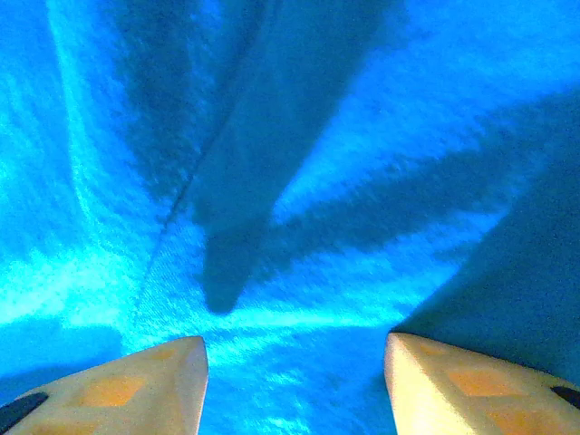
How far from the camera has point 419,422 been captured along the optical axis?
0.072 meters

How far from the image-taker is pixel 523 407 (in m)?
0.058

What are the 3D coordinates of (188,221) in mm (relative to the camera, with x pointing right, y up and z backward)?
(-25, -1, -84)

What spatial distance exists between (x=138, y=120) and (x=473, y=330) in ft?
0.286

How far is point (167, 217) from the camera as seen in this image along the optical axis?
0.281 feet

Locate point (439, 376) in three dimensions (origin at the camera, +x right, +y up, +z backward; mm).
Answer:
(28, -31, -67)

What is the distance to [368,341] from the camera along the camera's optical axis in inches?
3.33

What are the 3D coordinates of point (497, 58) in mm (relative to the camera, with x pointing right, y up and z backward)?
(36, 28, -61)

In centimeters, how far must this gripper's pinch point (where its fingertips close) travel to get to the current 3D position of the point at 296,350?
0.1

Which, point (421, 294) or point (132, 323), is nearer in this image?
point (421, 294)

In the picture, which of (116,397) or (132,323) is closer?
(116,397)

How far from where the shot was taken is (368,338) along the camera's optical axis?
84mm

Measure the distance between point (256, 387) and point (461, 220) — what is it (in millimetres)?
71

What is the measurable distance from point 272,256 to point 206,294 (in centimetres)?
2.3

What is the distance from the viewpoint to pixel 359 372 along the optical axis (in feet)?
0.290

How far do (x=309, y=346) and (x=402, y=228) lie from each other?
0.040 metres

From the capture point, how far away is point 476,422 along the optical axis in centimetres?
5.4

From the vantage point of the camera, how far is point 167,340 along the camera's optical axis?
0.331 feet

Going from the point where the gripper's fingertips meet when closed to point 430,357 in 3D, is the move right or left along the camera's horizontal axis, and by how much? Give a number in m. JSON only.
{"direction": "right", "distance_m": 0.028}

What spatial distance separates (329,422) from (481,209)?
69mm

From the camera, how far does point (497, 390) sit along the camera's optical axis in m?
0.067

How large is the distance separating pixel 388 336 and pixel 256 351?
3.5cm

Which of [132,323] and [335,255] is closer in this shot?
[335,255]

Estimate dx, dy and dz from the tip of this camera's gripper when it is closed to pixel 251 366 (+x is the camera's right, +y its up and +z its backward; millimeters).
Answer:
(-13, -6, -4)
